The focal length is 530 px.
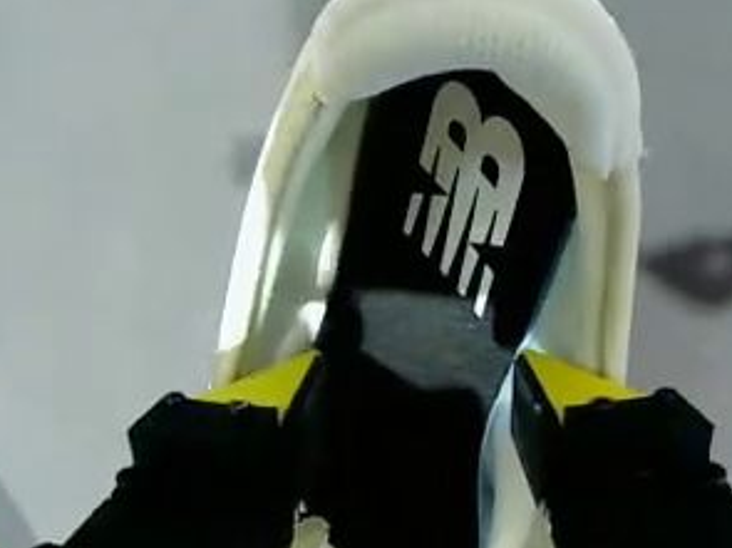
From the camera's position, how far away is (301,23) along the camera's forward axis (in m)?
0.168

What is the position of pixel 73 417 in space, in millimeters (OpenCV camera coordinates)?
(-153, 82, 241)

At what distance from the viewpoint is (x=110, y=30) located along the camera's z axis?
7.07 inches

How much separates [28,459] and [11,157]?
183mm

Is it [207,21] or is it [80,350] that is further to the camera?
[80,350]

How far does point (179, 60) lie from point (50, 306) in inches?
5.30

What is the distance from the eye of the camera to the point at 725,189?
16.2cm

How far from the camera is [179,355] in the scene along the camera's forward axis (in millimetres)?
216

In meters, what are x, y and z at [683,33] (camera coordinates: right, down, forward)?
(0.113, -0.081, 0.148)

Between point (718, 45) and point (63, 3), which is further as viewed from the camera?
point (63, 3)

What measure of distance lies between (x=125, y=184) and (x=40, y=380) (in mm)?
128

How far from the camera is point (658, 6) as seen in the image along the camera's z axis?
0.146 m

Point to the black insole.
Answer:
(460,192)

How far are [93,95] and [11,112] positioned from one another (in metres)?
0.054

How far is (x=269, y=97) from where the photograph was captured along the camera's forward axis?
0.178 m

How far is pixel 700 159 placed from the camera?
0.160 meters

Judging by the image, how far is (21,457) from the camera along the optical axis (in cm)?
26.3

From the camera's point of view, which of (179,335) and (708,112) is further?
(179,335)
